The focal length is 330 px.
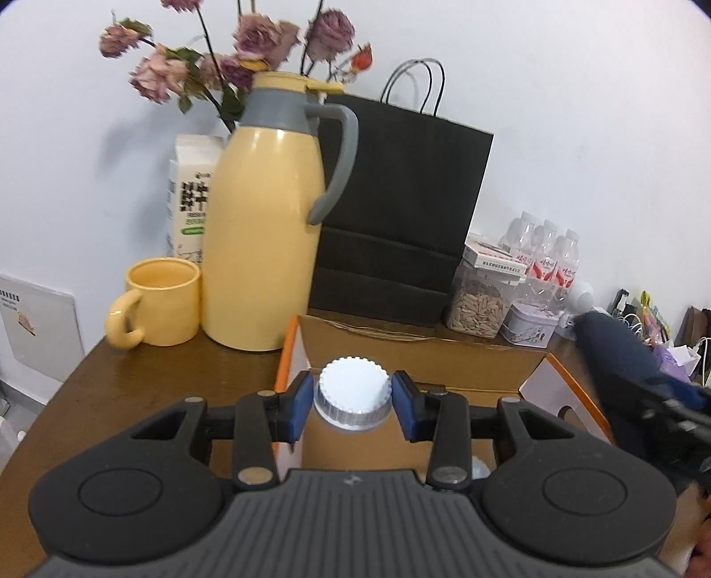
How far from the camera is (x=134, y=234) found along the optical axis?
564 millimetres

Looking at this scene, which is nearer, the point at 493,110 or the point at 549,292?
the point at 493,110

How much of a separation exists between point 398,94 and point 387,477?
585mm

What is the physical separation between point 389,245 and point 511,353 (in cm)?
23.5

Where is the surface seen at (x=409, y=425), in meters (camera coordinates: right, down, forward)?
(0.018, 0.042, 0.103)

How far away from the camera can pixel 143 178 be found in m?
0.520

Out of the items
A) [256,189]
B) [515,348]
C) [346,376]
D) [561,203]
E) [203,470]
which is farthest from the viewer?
[561,203]

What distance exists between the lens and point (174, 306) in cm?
33.1

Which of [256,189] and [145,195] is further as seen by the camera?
[145,195]

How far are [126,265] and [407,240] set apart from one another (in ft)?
1.889

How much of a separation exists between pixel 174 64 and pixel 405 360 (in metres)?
0.447

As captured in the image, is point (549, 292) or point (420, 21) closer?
point (420, 21)

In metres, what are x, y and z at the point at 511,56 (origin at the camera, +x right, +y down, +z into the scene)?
(0.301, -0.458, 0.456)

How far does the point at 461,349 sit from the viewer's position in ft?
1.206

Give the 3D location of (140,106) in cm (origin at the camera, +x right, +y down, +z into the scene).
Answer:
(-40.8, -36.5, 46.0)

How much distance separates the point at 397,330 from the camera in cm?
51.4

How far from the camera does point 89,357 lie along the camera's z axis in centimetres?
28.2

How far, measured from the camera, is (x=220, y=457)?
0.231 metres

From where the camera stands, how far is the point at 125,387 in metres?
0.266

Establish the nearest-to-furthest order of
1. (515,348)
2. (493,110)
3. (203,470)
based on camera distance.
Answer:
(203,470)
(515,348)
(493,110)

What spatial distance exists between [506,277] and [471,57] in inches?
16.00

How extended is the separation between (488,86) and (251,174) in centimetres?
47.5

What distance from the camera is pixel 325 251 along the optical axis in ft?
1.609
